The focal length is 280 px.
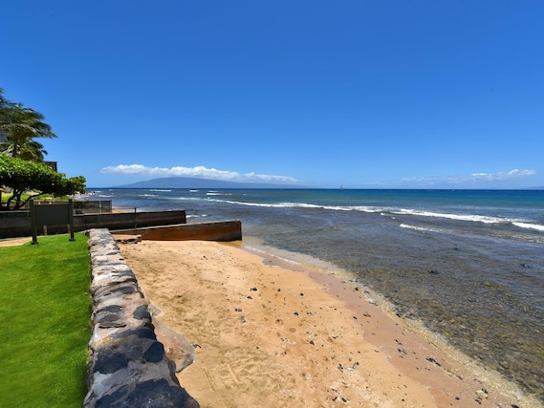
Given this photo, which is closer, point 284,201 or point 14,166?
point 14,166

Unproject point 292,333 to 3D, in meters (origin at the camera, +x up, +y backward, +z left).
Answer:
(-2.72, -5.87, -0.43)

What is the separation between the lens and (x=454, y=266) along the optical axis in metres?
11.7

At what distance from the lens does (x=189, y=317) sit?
19.6ft

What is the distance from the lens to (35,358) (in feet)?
10.00

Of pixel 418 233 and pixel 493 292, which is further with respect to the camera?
pixel 418 233

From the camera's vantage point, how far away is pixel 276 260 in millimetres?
12483

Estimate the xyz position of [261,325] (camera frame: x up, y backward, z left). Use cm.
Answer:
(-260, -604, 21)

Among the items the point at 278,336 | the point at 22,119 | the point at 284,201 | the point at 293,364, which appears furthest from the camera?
the point at 284,201

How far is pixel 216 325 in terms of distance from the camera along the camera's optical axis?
5782mm

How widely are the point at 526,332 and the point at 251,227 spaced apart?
18237mm

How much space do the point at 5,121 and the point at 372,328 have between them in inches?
1200

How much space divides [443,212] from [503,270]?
2942 cm

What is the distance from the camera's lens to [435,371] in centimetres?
496

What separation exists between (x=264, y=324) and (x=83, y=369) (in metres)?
3.78

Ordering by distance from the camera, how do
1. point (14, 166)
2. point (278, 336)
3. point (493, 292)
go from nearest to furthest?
point (278, 336), point (493, 292), point (14, 166)

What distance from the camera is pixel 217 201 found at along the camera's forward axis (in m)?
62.5

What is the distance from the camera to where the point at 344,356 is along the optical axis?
5211mm

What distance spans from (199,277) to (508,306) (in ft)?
29.2

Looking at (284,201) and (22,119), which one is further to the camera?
(284,201)

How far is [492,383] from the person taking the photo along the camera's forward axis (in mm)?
4692

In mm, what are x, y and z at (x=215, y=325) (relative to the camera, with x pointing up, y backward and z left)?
(-2467, -5775, 1131)

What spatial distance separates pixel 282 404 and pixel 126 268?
3687mm
